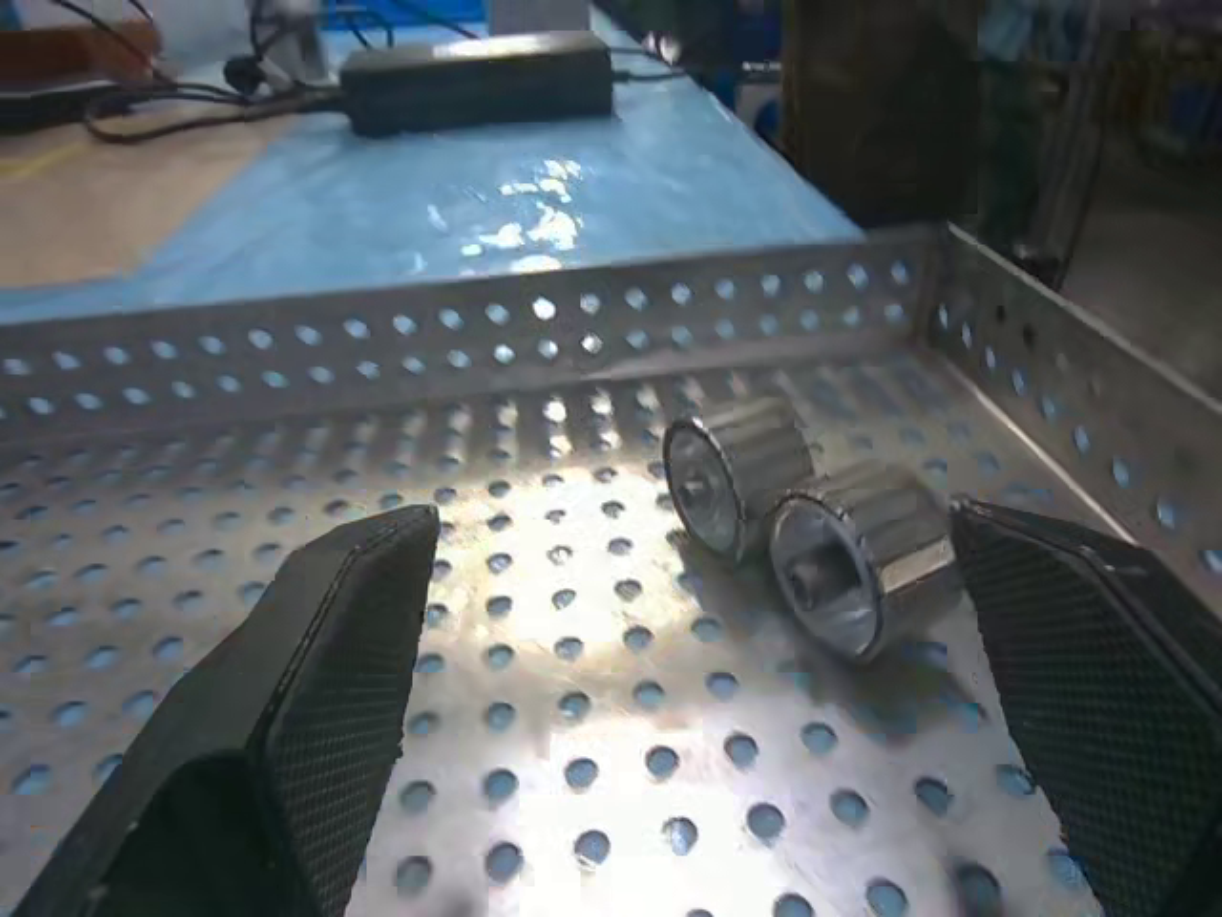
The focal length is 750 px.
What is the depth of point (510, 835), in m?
0.13
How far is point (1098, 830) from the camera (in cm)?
7.1
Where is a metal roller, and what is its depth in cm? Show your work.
Pixel: (860, 545)
Edges: (827, 478), (904, 632)
Span in pixels = √((904 - 827)² + (632 - 478)²) = 172 px
Actual span ≈ 3.4 cm
Distance from the camera = focal length × actual span / span in pixels = 750 × 3.4 / 172 = 14.8 cm
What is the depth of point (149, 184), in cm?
50.6
